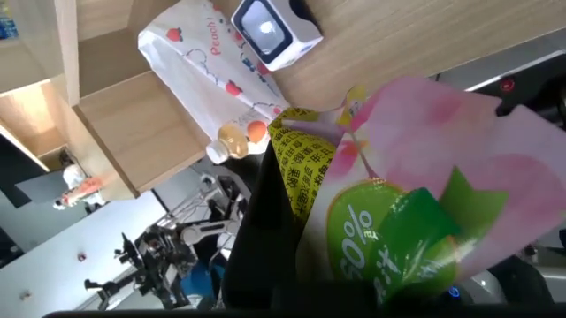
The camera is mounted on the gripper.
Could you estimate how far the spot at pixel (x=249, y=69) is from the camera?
52.3 cm
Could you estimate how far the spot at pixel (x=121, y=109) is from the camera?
86.0 cm
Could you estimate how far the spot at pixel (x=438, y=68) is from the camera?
35.3 cm
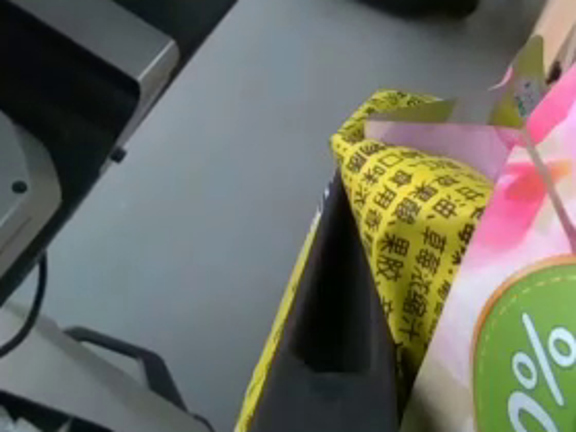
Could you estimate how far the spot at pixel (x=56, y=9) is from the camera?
40.9 cm
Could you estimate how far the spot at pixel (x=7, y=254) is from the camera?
33.8 cm
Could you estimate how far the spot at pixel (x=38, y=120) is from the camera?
40.0 cm
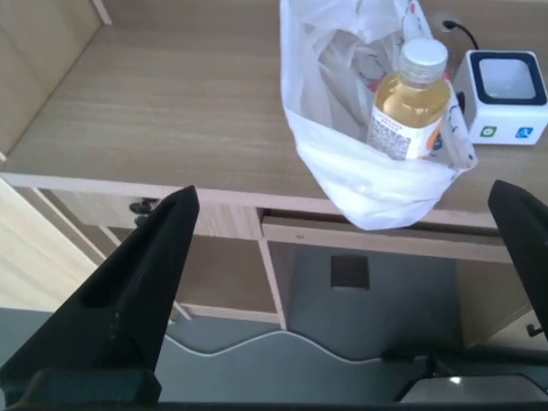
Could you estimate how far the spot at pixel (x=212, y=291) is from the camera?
98.5 cm
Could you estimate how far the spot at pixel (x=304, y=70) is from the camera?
44.2 cm
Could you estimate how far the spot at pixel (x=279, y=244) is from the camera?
76.0 cm
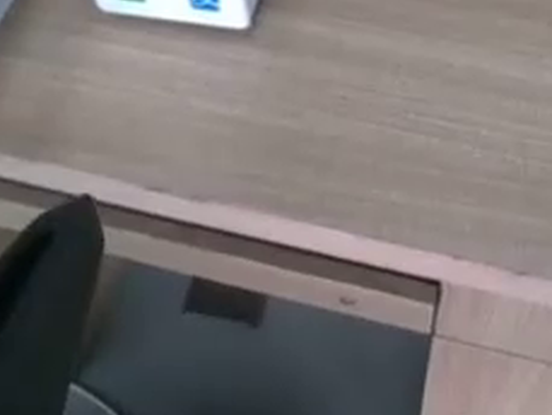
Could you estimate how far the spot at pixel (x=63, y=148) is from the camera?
44.6 cm
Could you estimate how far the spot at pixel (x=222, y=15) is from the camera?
46.6 cm
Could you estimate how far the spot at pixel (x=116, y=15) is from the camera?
48.9 cm
